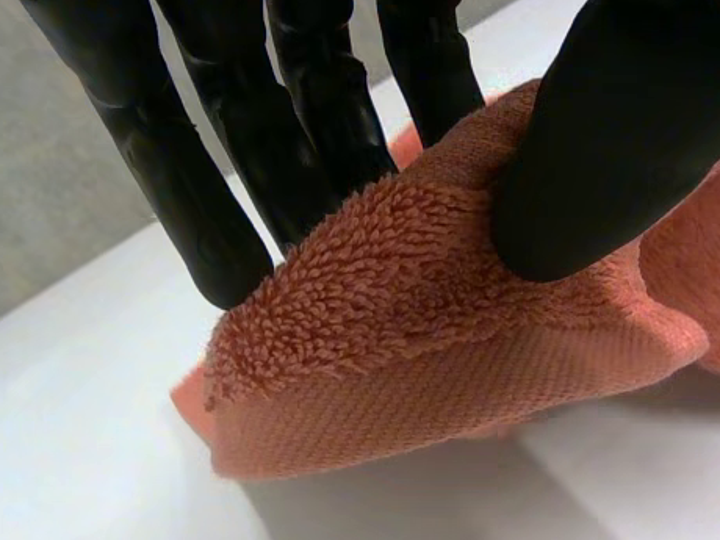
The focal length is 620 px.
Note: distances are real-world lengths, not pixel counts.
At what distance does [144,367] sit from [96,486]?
0.312 ft

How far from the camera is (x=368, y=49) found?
0.693m

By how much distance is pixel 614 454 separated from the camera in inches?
8.42

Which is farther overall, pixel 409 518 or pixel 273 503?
pixel 273 503

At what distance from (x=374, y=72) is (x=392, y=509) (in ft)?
1.852

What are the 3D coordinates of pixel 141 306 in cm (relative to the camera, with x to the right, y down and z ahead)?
(-17.4, 2.9, 50.1)

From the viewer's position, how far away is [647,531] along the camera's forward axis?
0.187 meters

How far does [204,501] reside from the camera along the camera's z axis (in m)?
0.291

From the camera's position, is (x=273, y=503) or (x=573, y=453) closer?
(x=573, y=453)

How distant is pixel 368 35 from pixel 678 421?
22.77 inches

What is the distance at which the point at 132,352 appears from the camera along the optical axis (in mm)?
442

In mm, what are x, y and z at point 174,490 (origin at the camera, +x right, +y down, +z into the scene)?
(-92, 110, 306)

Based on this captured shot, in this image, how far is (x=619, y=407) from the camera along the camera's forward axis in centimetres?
22.8

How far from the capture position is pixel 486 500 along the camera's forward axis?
223 millimetres

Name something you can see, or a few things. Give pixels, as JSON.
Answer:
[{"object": "towel", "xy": [414, 342]}]

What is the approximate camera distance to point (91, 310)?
0.544 m

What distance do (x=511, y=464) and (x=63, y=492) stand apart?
0.256 meters

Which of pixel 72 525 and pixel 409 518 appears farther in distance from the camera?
pixel 72 525
